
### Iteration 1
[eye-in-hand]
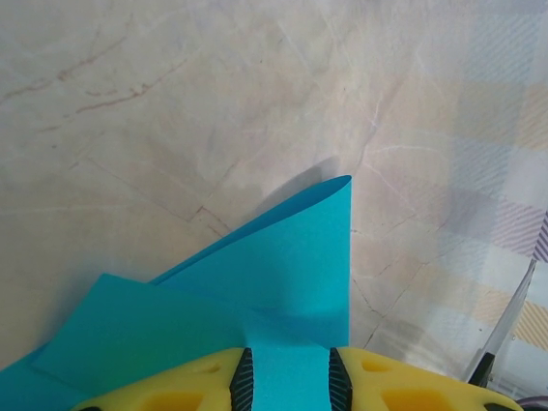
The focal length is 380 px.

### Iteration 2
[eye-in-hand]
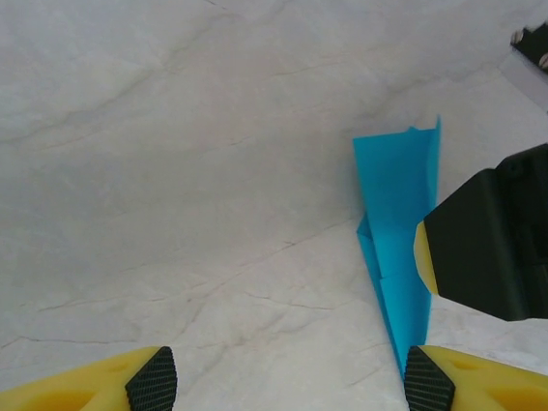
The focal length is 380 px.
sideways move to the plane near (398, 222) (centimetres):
right: 8.1
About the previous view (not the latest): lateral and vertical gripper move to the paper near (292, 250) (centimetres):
right: 0.1, up: 2.6
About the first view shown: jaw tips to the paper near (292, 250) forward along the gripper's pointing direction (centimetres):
1.1
